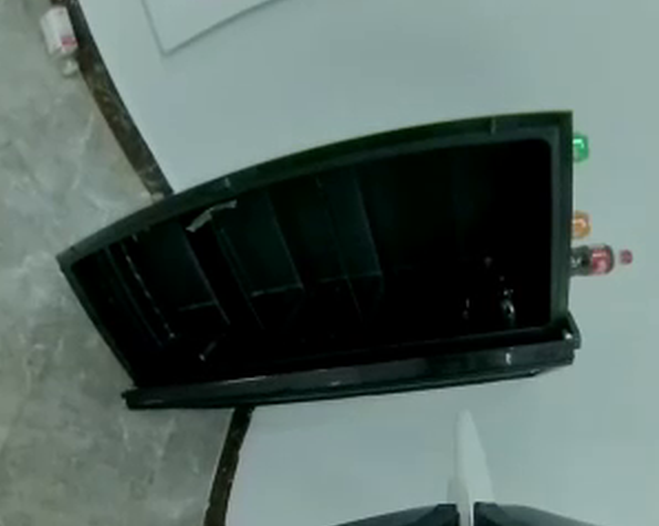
Depth to the surface at (x=200, y=303), please.
A) 599 millimeters
B) 368 millimeters
C) 973 millimeters
D) 227 millimeters

C

Check whether the distance from the camera to the surface at (x=306, y=65) is below 1800 millimeters.
A) No
B) Yes

B

The surface at (x=204, y=500) is how far from the camera?
A) 979 millimeters
B) 558 millimeters

A

Depth estimate for the surface at (x=516, y=127), please.
A) 212 millimeters
B) 406 millimeters

B

Any idea how far the surface at (x=553, y=49) is from the surface at (x=204, y=500)?
A) 1043 millimeters
B) 1566 millimeters

B

How far is the surface at (x=467, y=385) to the surface at (x=323, y=65)?
A) 1857 millimeters
B) 899 millimeters
C) 435 millimeters
D) 3837 millimeters

B

how about the surface at (x=467, y=385), is it farther than 2000 millimeters from the camera
A) No
B) Yes

A

